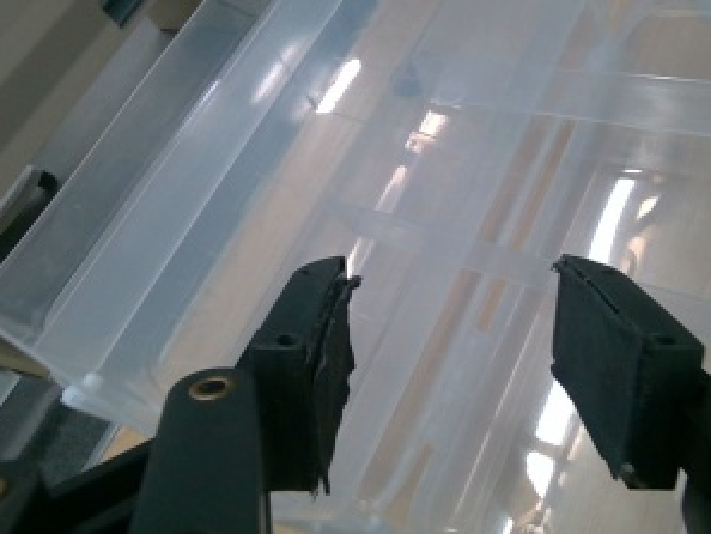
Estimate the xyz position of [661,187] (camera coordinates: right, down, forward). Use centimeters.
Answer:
(19.3, -5.0, 31.1)

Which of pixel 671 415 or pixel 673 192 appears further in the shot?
pixel 673 192

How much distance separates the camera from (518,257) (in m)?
0.331

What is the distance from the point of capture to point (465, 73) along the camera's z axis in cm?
42.4

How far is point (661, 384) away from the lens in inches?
2.67

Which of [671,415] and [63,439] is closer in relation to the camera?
[671,415]

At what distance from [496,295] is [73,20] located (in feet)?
4.106

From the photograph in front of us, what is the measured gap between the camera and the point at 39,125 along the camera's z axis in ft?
3.916

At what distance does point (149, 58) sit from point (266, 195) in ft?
5.266

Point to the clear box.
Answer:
[468,197]

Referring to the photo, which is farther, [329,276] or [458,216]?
[458,216]

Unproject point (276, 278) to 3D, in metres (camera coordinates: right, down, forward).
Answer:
(-0.059, 0.009, 0.405)

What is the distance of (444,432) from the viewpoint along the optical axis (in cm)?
30.2

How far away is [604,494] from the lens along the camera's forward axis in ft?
0.832

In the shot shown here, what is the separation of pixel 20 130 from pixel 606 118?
1.223m

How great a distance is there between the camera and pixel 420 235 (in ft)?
1.211

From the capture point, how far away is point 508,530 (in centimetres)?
26.5

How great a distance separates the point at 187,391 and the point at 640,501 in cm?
26.1
